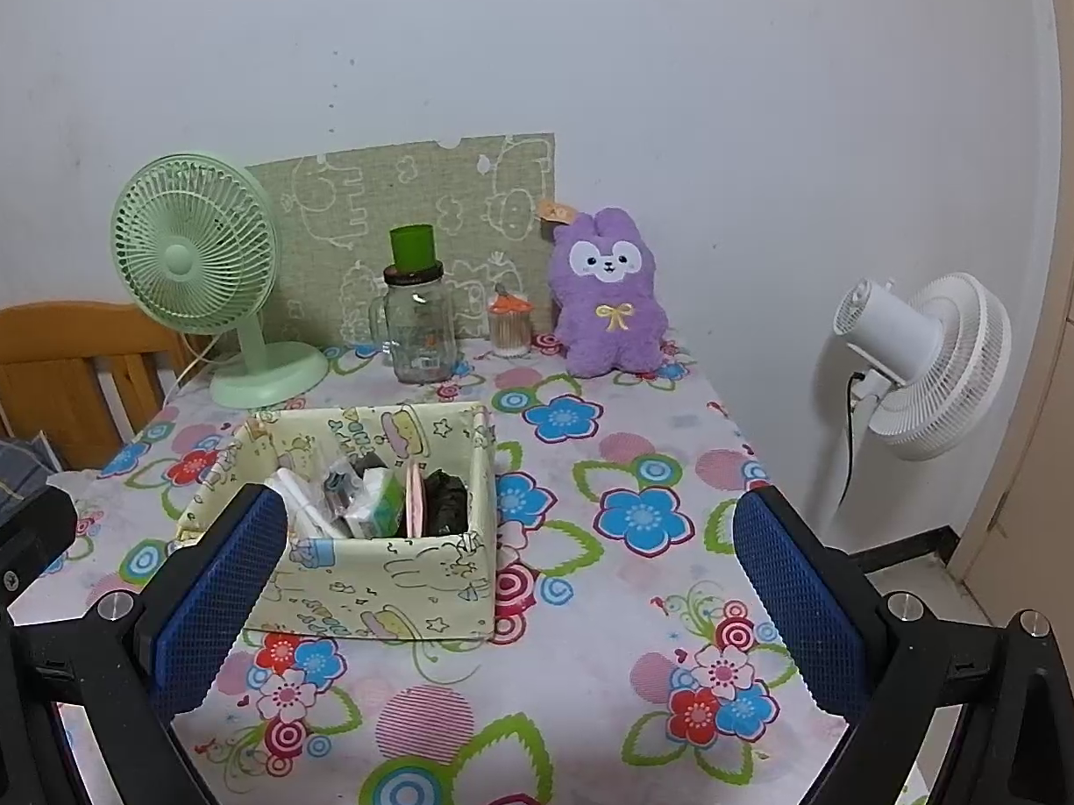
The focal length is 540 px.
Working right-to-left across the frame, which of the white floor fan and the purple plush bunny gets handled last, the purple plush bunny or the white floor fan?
the purple plush bunny
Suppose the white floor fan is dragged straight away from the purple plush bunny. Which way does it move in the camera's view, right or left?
right
